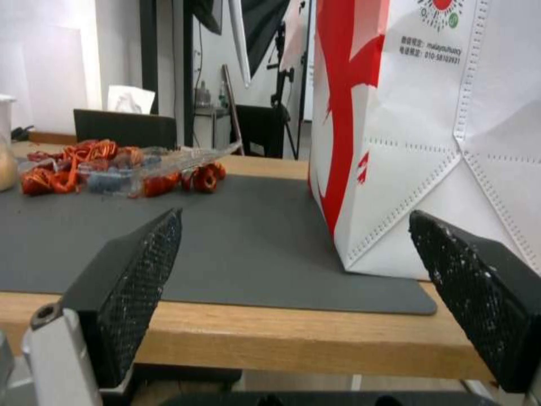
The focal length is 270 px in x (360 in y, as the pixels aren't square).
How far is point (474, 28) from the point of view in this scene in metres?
0.229

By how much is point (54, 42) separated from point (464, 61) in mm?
919

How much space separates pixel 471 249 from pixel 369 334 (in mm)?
135

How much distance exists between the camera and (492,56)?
0.764ft

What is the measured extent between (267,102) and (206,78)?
617 millimetres

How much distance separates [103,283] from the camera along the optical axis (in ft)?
0.246

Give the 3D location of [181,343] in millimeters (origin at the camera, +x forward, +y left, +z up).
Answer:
(205, 67, -77)

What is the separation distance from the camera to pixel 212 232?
1.127 ft

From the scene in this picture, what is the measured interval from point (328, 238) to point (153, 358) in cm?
22.6

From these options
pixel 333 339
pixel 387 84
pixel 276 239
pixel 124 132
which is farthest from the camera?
pixel 124 132

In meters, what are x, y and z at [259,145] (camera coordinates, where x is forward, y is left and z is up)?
(2.675, 0.109, 0.432)

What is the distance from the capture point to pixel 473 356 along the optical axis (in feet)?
0.659

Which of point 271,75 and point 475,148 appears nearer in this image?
point 475,148

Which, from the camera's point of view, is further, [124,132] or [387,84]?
[124,132]

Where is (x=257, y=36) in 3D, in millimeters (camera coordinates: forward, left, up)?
(1314, 65, 609)

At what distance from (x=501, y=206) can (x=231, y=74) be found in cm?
268.6

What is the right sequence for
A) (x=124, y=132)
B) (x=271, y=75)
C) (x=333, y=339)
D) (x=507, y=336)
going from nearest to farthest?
(x=507, y=336) < (x=333, y=339) < (x=124, y=132) < (x=271, y=75)

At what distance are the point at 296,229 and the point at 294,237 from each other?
0.023 m

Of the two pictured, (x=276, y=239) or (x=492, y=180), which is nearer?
(x=492, y=180)

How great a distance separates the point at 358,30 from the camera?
0.827 feet

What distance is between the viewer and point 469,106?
24.1 cm

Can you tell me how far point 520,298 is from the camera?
74 mm

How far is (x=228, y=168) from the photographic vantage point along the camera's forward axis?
2.138ft
